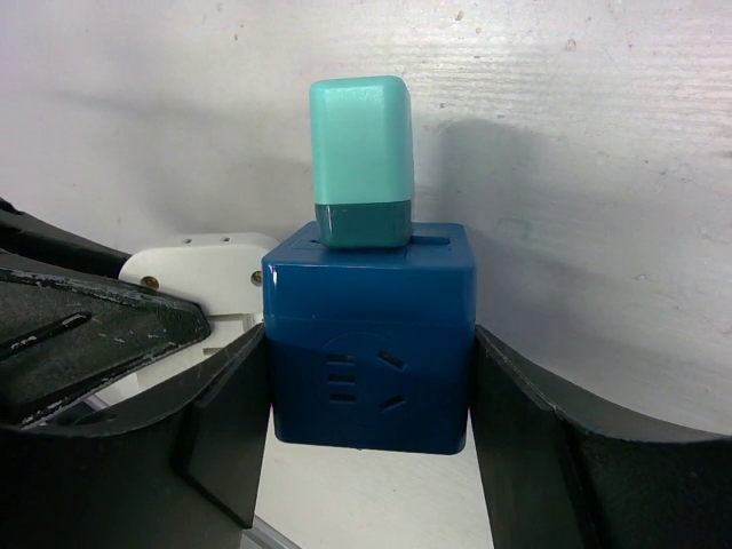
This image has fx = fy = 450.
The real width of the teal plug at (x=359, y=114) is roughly 27 mm.
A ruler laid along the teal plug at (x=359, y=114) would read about 44 mm.
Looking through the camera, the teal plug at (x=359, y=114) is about 118 mm away.
